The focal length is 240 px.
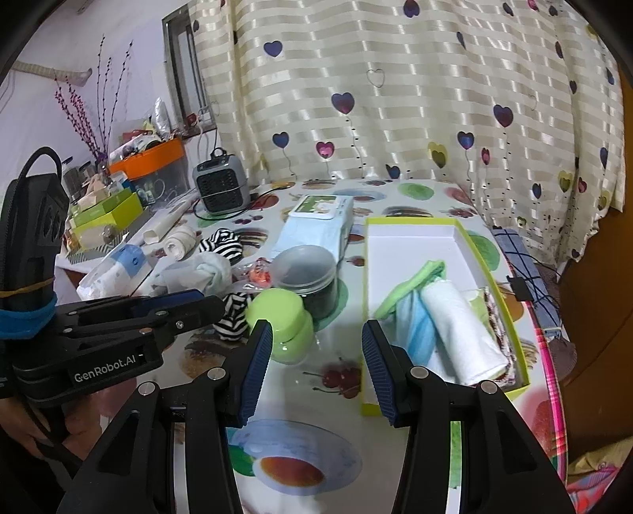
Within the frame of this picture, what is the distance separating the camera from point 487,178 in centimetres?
52.8

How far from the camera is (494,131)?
450mm

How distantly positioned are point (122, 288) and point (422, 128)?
0.755 m

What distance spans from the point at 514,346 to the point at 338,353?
17.7cm

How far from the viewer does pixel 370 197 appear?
20.06 inches

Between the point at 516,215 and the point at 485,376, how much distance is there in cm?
70.0

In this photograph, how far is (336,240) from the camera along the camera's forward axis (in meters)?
0.302

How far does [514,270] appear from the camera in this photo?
27.5 centimetres

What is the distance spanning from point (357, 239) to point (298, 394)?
0.255 meters

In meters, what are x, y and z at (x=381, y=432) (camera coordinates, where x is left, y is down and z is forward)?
(-0.054, 0.136, 0.159)

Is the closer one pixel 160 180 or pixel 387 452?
pixel 387 452

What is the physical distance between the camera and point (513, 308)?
225 mm

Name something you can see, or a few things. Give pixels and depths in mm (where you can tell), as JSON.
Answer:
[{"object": "rolled white towel", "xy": [463, 336], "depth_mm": 159}, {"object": "blue cloth", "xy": [414, 332], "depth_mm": 197}, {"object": "yellow-green box", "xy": [499, 308]}, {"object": "green cloth", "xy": [408, 287], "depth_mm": 201}]

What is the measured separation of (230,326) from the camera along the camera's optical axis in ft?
0.804

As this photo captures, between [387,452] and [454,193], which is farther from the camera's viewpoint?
[454,193]

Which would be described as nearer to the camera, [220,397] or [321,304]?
[220,397]

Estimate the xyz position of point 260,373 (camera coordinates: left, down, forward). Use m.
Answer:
(0.022, 0.045, 0.092)

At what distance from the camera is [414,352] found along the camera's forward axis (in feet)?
0.607
